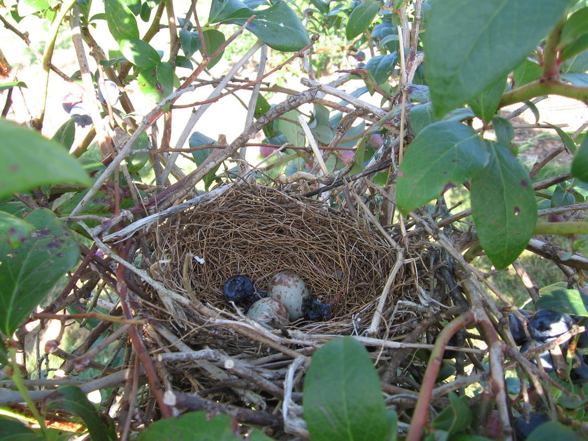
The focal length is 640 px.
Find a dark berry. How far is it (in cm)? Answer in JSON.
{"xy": [549, 324], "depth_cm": 21.3}
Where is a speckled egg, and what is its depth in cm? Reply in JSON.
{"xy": [288, 292], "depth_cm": 33.0}
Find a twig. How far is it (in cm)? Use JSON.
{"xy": [206, 107], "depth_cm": 29.1}
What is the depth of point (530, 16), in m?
0.154
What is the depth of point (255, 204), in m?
0.334
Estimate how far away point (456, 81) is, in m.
0.155
